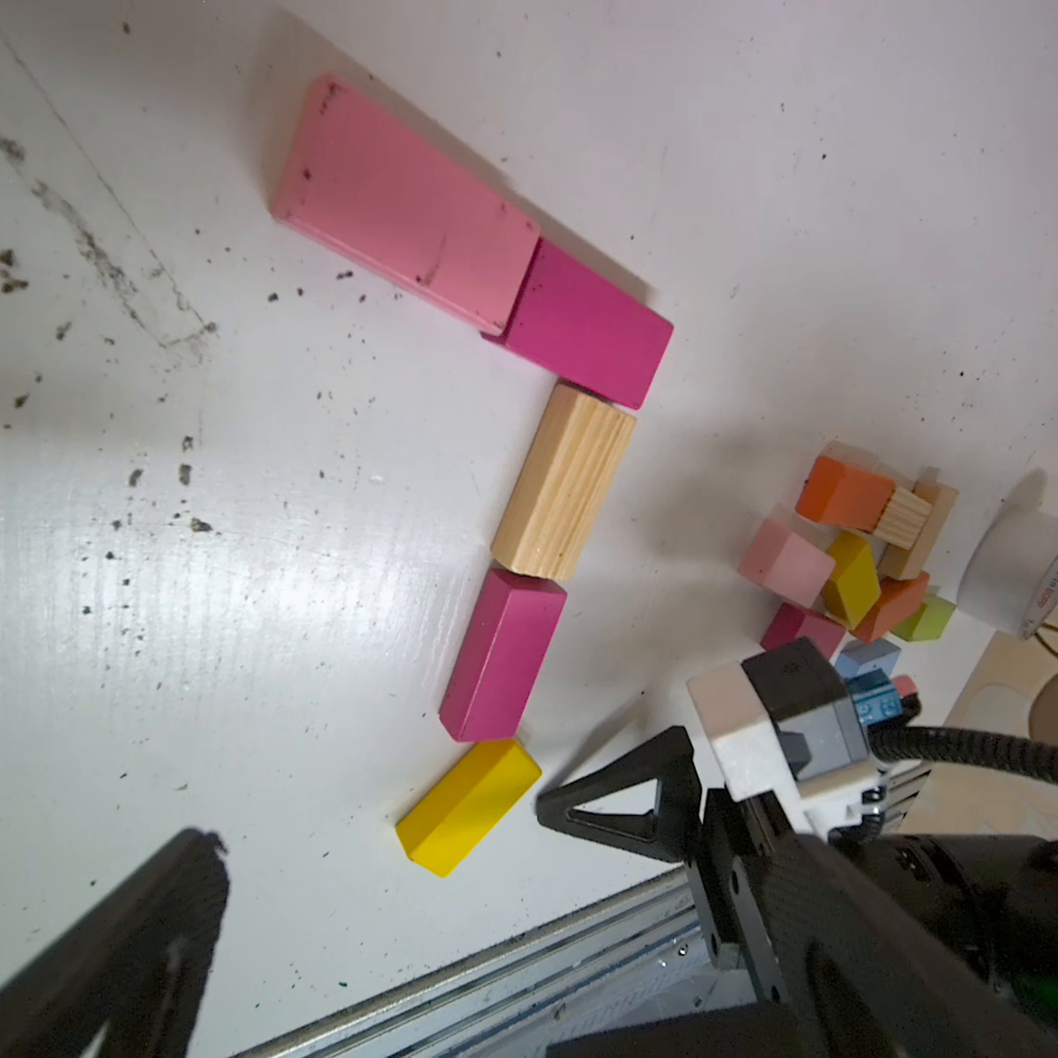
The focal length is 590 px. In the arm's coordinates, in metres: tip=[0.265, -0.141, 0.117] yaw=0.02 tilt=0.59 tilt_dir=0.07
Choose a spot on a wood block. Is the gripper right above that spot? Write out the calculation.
Wood block: at (584, 435)
Spot straight below the gripper: (304, 576)
Gap right in the picture ≈ 0.090 m
Gap up in the picture ≈ 0.029 m
Picture right, in the arm's axes = (cos(yaw), sin(yaw)) = (cos(0.02), sin(0.02)) = (1.000, 0.020)
Picture up, in the arm's axes = (-sin(yaw), cos(yaw)) = (-0.020, 1.000)
Move = gap right × picture right + gap up × picture up = 0.090 × (1.000, 0.020) + 0.029 × (-0.020, 1.000) = (0.089, 0.031) m
Goal = tip + move = (0.265, -0.141) + (0.089, 0.031) = (0.354, -0.110) m
Distance to move = √(0.089² + 0.031²) = 0.094 m
Lined up (within 0.02 m)? 0.094 ≥ 0.02, so no
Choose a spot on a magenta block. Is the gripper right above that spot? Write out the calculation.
Magenta block: at (584, 328)
Spot straight below the gripper: (304, 576)
Gap right in the picture ≈ 0.085 m
Gap up in the picture ≈ 0.061 m
Picture right, in the arm's axes = (cos(yaw), sin(yaw)) = (cos(0.02), sin(0.02)) = (1.000, 0.020)
Picture up, in the arm's axes = (-sin(yaw), cos(yaw)) = (-0.020, 1.000)
Move = gap right × picture right + gap up × picture up = 0.085 × (1.000, 0.020) + 0.061 × (-0.020, 1.000) = (0.084, 0.063) m
Goal = tip + move = (0.265, -0.141) + (0.084, 0.063) = (0.349, -0.078) m
Distance to move = √(0.084² + 0.063²) = 0.105 m
Lined up (within 0.02 m)? 0.105 ≥ 0.02, so no
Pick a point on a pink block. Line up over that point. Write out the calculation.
Pink block: at (377, 196)
Spot straight below the gripper: (304, 576)
Gap right in the picture ≈ 0.024 m
Gap up in the picture ≈ 0.093 m
Picture right, in the arm's axes = (cos(yaw), sin(yaw)) = (cos(0.02), sin(0.02)) = (1.000, 0.020)
Picture up, in the arm's axes = (-sin(yaw), cos(yaw)) = (-0.020, 1.000)
Move = gap right × picture right + gap up × picture up = 0.024 × (1.000, 0.020) + 0.093 × (-0.020, 1.000) = (0.022, 0.093) m
Goal = tip + move = (0.265, -0.141) + (0.022, 0.093) = (0.287, -0.048) m
Distance to move = √(0.022² + 0.093²) = 0.096 m
Lined up before moving (within 0.02 m)? 0.096 ≥ 0.02, so no
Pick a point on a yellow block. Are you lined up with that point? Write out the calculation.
Yellow block: at (495, 773)
Spot straight below the gripper: (304, 576)
Gap right in the picture ≈ 0.059 m
Gap up in the picture ≈ -0.099 m
Picture right, in the arm's axes = (cos(yaw), sin(yaw)) = (cos(0.02), sin(0.02)) = (1.000, 0.020)
Picture up, in the arm's axes = (-sin(yaw), cos(yaw)) = (-0.020, 1.000)
Move = gap right × picture right + gap up × picture up = 0.059 × (1.000, 0.020) + (-0.099) × (-0.020, 1.000) = (0.061, -0.098) m
Goal = tip + move = (0.265, -0.141) + (0.061, -0.098) = (0.326, -0.239) m
Distance to move = √(0.061² + (-0.098)²) = 0.115 m
Lined up (within 0.02 m)? 0.115 ≥ 0.02, so no
